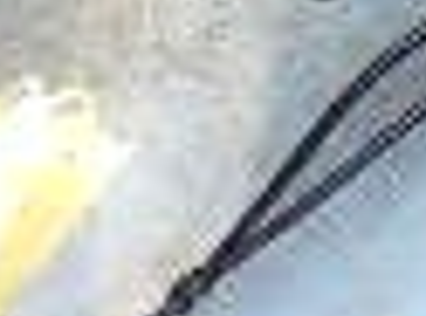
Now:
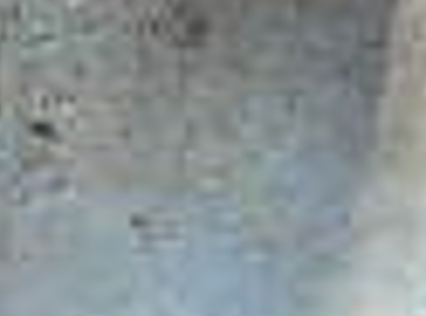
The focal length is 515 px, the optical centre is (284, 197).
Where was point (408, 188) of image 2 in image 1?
out of view
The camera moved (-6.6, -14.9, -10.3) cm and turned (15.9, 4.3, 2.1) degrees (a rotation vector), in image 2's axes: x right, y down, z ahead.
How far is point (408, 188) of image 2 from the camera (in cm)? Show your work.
Match in image 1: out of view, so can't triangulate
Estimated depth: about 20.6 cm
